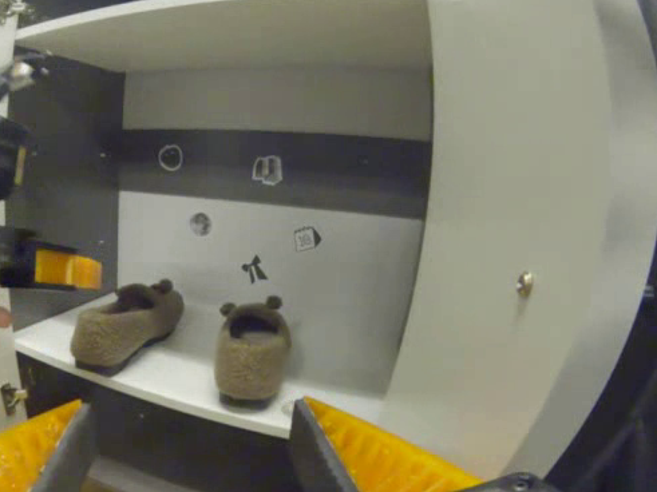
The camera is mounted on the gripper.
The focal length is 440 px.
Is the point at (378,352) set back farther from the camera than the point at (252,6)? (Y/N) Y
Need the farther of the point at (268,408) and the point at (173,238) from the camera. point at (173,238)
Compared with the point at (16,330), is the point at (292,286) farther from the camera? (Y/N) Y
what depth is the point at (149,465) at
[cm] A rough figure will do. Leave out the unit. 51
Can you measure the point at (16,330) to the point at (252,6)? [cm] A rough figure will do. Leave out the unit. 54
